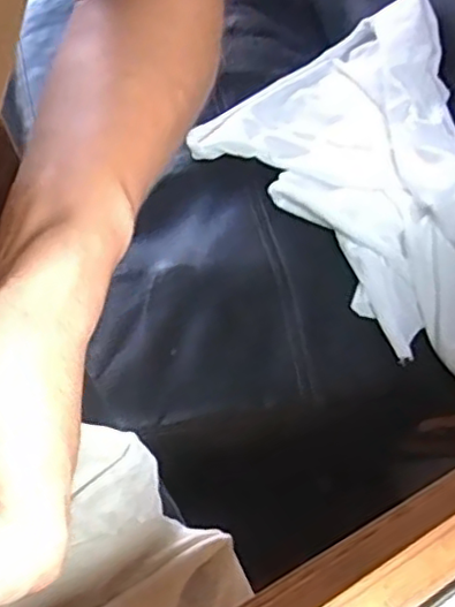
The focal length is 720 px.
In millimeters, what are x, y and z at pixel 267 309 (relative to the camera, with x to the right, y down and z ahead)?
(40, 9, 769)

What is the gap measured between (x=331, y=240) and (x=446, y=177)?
12.9 centimetres

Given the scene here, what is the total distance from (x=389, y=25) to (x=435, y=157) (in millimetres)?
207

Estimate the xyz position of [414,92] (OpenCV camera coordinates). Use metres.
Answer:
(0.199, -0.227, 0.840)

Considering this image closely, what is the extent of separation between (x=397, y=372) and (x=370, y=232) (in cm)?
15.5

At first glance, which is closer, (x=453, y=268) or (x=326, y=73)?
(x=453, y=268)

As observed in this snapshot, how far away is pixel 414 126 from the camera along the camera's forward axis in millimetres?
827

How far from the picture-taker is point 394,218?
0.814 metres

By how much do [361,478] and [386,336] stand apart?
15.3cm

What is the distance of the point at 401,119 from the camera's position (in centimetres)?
84.8

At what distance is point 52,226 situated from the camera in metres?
0.253

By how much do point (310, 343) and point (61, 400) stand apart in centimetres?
55.8

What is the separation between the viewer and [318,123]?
3.061 ft

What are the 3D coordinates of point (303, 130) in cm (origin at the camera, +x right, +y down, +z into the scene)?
(8.9, -21.0, 92.8)

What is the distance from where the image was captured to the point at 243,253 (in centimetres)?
80.0

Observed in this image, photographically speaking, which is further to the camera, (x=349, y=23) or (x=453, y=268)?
(x=349, y=23)

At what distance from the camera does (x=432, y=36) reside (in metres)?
0.914

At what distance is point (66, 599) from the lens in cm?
39.7

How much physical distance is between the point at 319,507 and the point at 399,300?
0.241 metres

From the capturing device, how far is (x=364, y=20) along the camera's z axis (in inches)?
40.55
